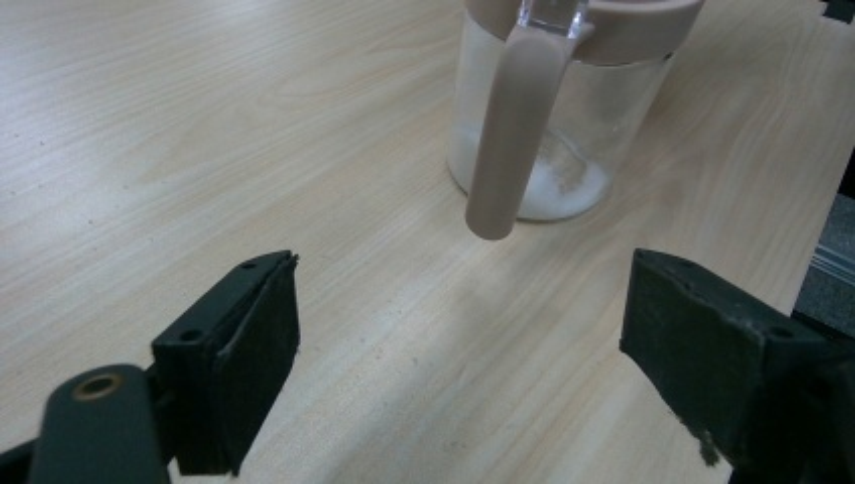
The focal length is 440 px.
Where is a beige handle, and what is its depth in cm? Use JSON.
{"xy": [539, 51], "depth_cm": 11.5}
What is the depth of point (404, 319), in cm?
16.0
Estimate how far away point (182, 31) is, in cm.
28.7
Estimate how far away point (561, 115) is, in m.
0.154
